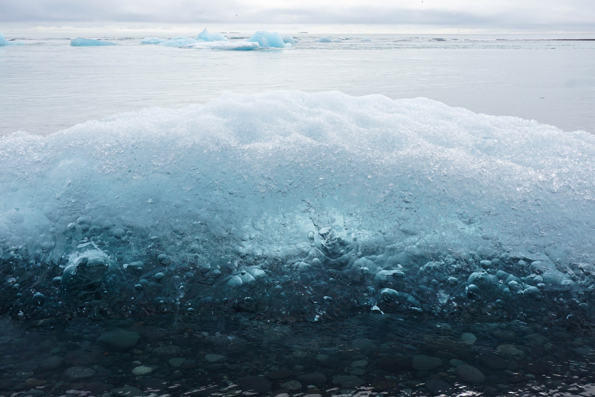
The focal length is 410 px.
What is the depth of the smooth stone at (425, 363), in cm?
186.9
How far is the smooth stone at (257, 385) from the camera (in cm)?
173.2
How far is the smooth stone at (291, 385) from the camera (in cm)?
172.9
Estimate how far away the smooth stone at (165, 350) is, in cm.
195.2
